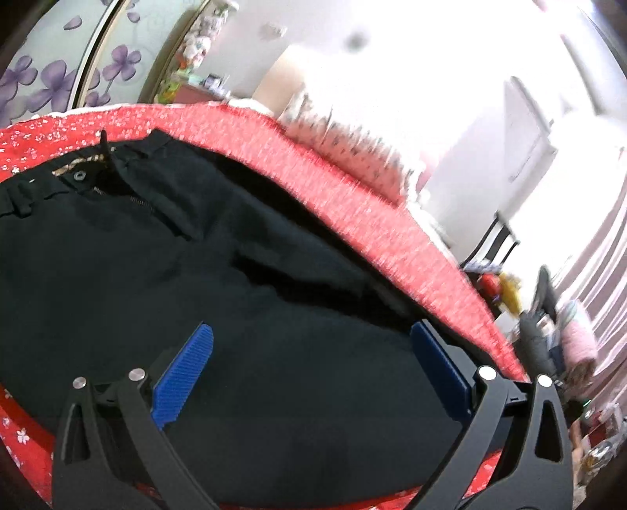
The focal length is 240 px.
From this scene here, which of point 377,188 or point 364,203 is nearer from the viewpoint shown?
point 364,203

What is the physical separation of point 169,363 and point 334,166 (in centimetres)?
106.2

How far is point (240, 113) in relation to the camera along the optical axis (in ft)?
2.856

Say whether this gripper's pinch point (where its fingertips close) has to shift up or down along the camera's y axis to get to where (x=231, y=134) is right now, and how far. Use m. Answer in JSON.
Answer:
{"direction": "up", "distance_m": 0.345}

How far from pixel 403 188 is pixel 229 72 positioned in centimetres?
150.8

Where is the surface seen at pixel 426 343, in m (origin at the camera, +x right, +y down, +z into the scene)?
(0.049, 0.038, 0.090)

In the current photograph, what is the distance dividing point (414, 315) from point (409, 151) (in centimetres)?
106.3

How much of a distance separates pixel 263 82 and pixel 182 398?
5.930 ft

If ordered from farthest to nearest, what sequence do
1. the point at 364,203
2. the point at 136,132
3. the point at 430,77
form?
the point at 430,77 → the point at 364,203 → the point at 136,132

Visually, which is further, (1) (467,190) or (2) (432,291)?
(1) (467,190)

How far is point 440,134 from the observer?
1611mm

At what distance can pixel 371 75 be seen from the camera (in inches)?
54.34

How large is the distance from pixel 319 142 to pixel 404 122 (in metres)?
0.625

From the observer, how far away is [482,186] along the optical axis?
1832mm

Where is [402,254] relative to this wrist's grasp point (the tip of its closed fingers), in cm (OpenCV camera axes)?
(21.3, -3.6, 40.9)

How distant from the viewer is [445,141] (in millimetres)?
1637

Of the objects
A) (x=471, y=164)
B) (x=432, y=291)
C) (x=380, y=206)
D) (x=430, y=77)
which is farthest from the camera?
(x=471, y=164)

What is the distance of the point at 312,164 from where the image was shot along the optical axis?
0.798 m

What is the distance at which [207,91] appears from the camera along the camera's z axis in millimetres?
1130

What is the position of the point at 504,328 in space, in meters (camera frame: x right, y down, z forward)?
(1.720, 0.654, 1.556)

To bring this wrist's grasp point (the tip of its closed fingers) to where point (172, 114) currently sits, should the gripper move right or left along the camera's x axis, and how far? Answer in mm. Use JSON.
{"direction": "left", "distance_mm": 318}

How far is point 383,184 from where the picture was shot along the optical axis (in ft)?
3.521

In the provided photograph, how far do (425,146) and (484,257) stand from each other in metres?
1.070

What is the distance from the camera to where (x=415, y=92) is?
143.8 cm

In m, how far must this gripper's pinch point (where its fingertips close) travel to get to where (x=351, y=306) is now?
0.105

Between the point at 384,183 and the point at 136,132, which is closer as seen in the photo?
the point at 136,132

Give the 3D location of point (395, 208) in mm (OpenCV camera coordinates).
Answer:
(405, -226, 1112)
